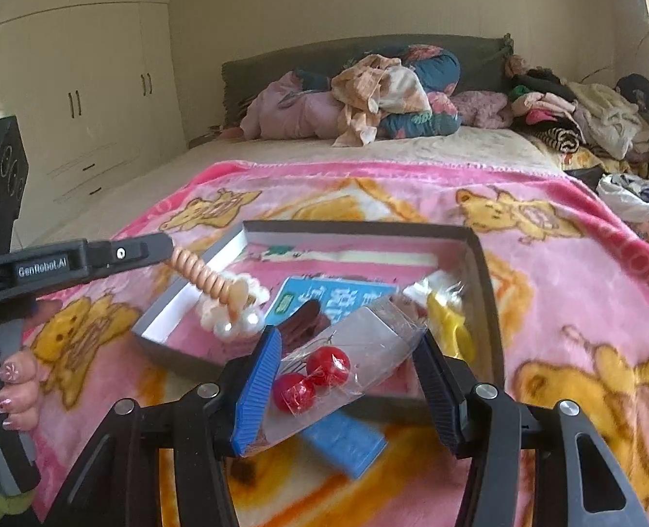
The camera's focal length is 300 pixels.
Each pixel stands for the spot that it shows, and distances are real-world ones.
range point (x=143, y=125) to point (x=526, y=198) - 285.4 cm
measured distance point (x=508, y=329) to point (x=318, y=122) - 117.2 cm
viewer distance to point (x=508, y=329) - 21.9 cm
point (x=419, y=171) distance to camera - 62.5 cm
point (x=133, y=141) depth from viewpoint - 206.7 cm
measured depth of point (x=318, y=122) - 117.2 cm
